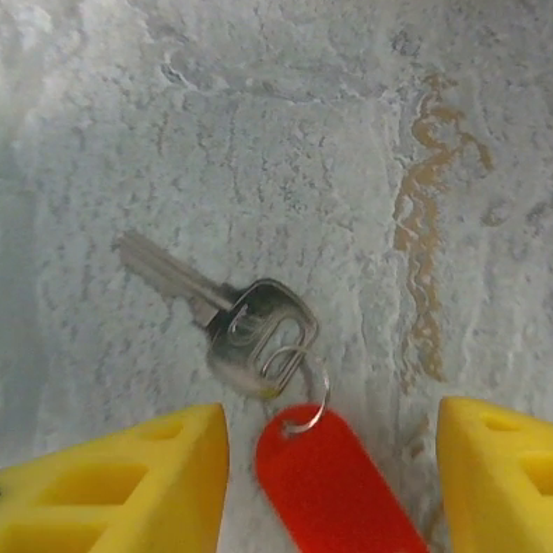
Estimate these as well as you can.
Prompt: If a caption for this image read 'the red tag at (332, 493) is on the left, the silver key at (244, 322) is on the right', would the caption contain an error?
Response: Yes

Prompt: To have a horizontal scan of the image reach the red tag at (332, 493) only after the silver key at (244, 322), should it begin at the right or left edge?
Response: Left

